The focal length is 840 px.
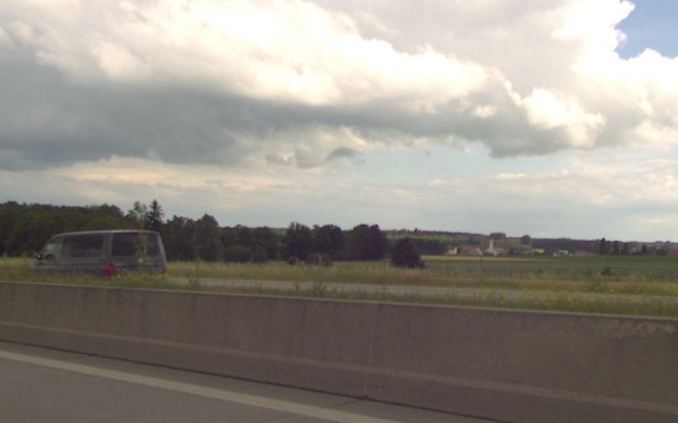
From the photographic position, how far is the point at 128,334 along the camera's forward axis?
11.0 metres

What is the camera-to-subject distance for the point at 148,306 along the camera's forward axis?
10732mm

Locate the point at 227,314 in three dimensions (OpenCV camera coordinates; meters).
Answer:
(-1.25, 1.14, 9.57)

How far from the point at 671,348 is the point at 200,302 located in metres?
5.72

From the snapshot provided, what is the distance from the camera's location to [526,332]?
6.79 m

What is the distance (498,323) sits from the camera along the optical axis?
277 inches

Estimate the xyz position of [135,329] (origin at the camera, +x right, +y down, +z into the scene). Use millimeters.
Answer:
(-2572, 1468, 10850)

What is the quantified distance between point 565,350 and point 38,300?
879cm

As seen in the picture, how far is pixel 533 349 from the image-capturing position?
6.71 meters

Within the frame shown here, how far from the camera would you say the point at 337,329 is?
325 inches

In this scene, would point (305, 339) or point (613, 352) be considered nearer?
point (613, 352)

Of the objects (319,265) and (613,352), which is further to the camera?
(319,265)

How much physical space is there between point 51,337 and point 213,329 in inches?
146

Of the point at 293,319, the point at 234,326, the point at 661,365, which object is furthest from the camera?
the point at 234,326

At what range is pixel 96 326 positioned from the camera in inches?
457

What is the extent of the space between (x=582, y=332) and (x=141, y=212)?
25.3ft

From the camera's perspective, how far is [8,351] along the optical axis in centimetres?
1188

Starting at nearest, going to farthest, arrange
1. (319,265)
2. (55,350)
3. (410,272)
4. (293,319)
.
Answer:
(293,319)
(319,265)
(55,350)
(410,272)

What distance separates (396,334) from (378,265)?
103 feet

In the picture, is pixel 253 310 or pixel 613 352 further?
pixel 253 310

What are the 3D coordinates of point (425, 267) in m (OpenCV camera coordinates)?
(3.88, 2.45, 37.32)

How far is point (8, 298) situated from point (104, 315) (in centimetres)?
295

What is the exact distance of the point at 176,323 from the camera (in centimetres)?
1024
